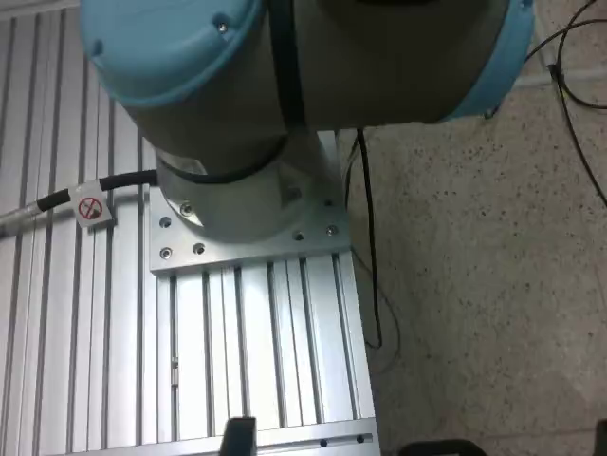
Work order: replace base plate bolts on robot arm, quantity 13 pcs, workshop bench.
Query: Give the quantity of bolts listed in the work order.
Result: 13 pcs
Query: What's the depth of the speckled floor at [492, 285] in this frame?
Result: ~129.8 cm
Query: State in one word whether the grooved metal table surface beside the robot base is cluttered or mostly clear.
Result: Clear
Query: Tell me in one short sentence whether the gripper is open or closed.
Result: The gripper appears to be open, with dark tips spread apart at the bottom edge.
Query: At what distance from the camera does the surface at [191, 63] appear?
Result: ~32.1 cm
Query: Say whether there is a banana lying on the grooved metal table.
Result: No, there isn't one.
